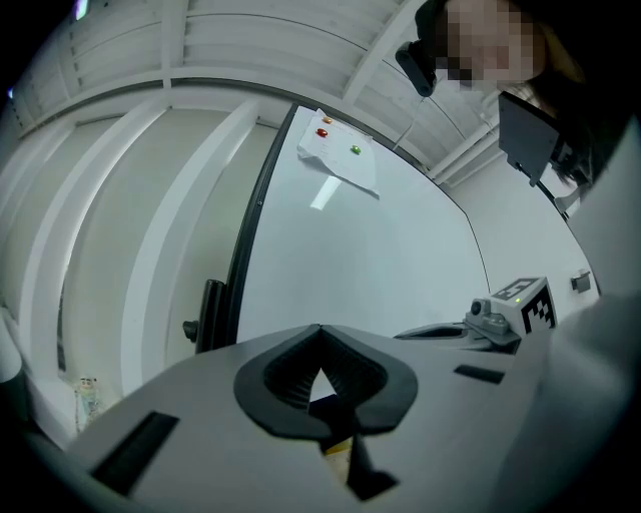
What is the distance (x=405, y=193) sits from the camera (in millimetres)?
401

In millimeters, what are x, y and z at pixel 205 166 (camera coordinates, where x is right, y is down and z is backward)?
(-509, -393, -522)

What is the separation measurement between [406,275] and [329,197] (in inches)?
8.37

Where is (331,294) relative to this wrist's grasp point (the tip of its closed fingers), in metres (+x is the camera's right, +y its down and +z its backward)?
(0.007, 0.001, -0.094)

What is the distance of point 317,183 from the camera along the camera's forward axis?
10.35 inches

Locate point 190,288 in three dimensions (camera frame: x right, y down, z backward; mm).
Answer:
(-528, 136, -499)

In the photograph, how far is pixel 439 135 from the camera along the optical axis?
1.22 metres

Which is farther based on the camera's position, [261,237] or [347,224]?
[347,224]

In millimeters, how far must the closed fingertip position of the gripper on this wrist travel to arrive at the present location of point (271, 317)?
87

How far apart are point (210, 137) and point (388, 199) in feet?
2.95

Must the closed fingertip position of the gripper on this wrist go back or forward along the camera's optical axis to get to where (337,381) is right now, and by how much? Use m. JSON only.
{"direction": "back", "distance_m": 0.029}

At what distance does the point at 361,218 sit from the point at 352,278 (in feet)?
0.39

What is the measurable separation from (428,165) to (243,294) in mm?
2207

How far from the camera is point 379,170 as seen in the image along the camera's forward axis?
38.2 centimetres

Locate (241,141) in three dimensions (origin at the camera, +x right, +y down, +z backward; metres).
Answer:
(-0.563, -0.816, -0.867)

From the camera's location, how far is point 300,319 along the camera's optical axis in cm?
17.7

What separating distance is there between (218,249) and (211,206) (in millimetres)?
242

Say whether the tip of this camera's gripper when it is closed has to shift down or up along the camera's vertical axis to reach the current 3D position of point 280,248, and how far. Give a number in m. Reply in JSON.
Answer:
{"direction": "up", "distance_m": 0.061}

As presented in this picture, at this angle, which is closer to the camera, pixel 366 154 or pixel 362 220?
pixel 362 220

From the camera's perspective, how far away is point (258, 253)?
18.2 centimetres

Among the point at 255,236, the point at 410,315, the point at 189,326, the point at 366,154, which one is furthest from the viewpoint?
the point at 366,154

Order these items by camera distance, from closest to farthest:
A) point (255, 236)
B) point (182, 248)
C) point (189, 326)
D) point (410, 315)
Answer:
point (189, 326)
point (255, 236)
point (410, 315)
point (182, 248)

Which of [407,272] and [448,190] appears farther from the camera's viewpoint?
[448,190]

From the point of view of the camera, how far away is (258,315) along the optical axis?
6.28 inches

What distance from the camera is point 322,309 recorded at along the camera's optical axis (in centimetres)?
19.2

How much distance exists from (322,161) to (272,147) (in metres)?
0.10

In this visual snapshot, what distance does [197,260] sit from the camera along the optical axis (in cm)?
54.8
